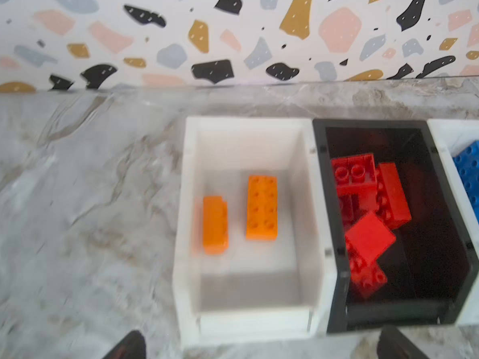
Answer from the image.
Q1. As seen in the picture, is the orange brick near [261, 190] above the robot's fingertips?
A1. Yes.

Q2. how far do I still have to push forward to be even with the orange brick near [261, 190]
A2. Only counting the approach direction, the orange brick near [261, 190] is forward of the fingertip plane by 19.8 centimeters.

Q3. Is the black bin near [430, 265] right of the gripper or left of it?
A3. The lateral correction needed for the black bin is to the right.

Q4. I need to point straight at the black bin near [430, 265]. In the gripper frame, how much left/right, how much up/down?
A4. The in-plane displacement from the gripper axis to the black bin near [430, 265] amounts to 16.6 centimeters right and 8.7 centimeters down.

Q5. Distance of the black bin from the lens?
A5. The depth of the black bin is 25.9 centimeters.

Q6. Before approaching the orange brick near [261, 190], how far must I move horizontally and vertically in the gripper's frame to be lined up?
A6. To center the orange brick near [261, 190] on the tool axis, the gripper moves 0.4 centimeters right and 4.0 centimeters down.

